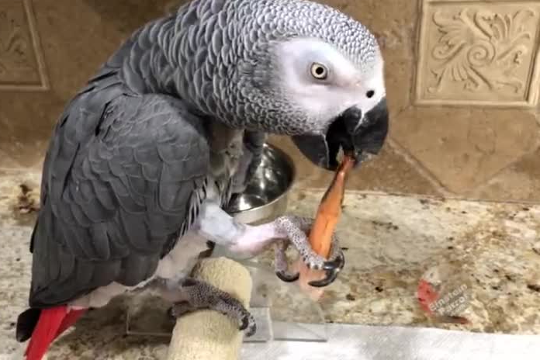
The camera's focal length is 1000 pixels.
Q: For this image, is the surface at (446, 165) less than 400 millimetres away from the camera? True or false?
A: false
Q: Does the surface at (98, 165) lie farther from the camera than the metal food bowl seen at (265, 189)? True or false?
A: false
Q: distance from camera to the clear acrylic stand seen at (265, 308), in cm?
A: 76.6
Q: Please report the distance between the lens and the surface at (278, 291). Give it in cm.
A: 78.1
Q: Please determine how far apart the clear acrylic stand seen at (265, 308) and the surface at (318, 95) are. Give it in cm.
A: 22.1
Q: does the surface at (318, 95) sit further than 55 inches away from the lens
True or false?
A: false
